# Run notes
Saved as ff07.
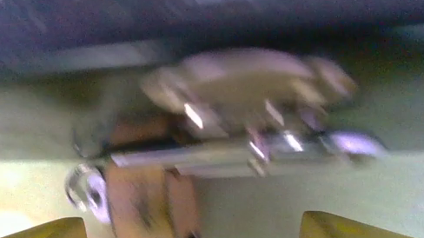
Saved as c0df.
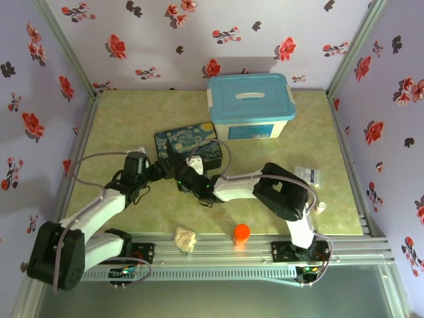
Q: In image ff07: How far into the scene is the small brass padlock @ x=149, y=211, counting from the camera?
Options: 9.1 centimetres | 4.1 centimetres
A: 9.1 centimetres
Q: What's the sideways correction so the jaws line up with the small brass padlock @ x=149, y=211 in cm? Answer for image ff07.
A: Left: 1.2 centimetres
